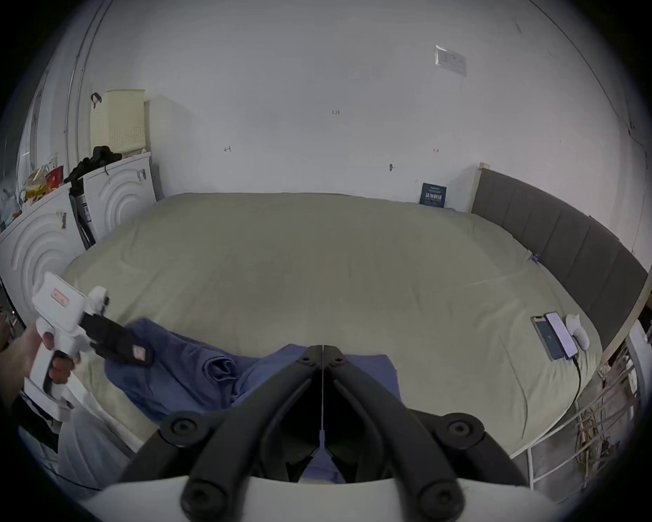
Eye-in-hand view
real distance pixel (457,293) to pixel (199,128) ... 1.52 m
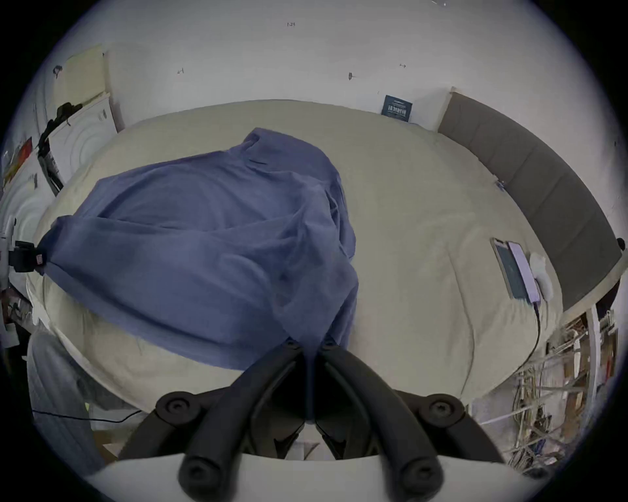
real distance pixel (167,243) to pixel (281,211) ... 0.15 m
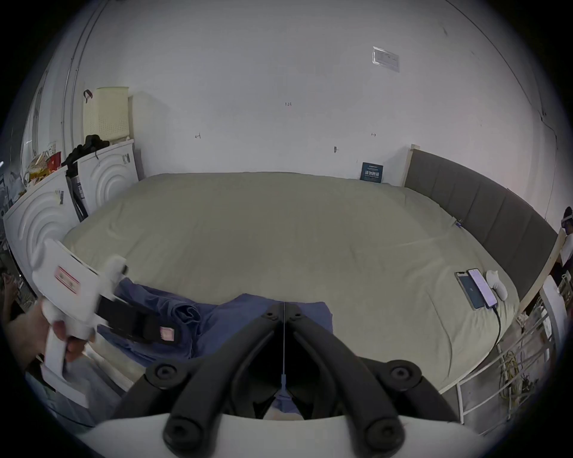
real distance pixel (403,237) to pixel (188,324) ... 0.61 m
